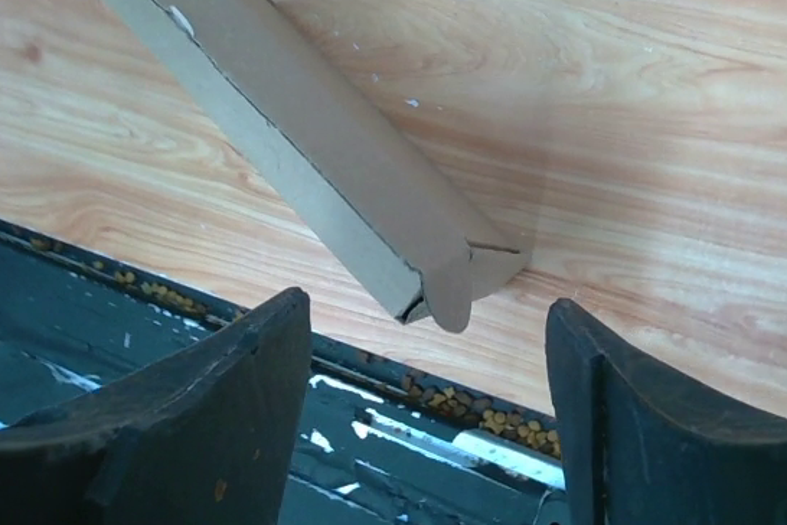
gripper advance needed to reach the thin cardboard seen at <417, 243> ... 0.038m
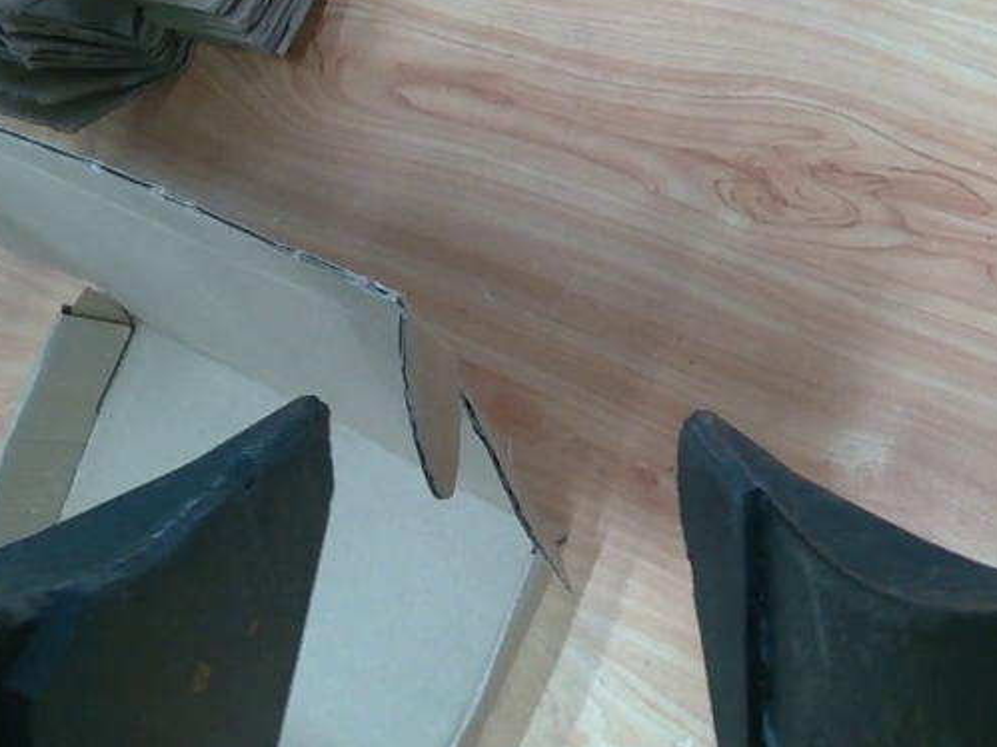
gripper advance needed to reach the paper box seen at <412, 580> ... 0.040m
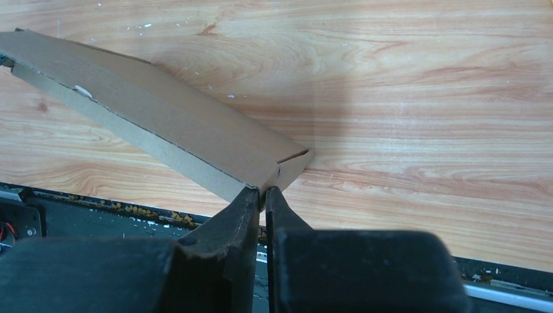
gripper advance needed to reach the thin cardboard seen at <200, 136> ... 0.033m
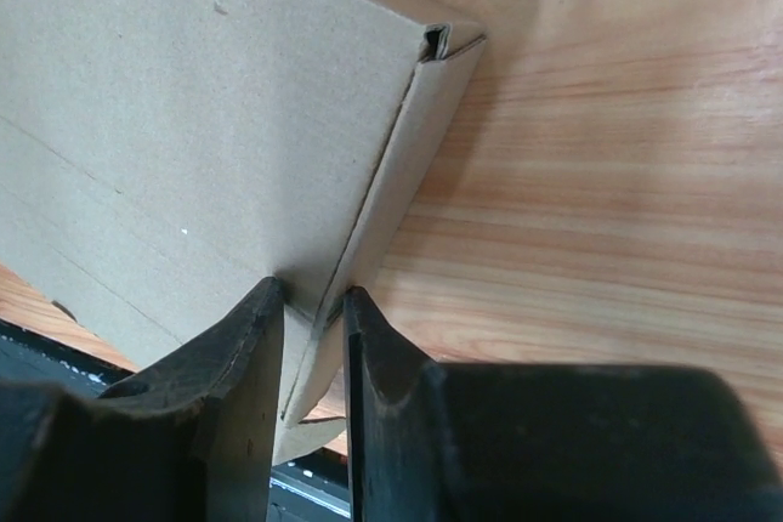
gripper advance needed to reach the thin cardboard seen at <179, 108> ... 0.030m
